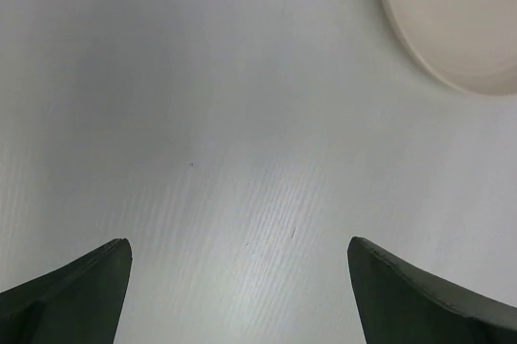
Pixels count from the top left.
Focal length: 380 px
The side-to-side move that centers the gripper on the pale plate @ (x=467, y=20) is 6.2 inches to the right.
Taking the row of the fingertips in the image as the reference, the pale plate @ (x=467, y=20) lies above it.
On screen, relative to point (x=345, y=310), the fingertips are higher.
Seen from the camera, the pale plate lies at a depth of 10.2 inches.
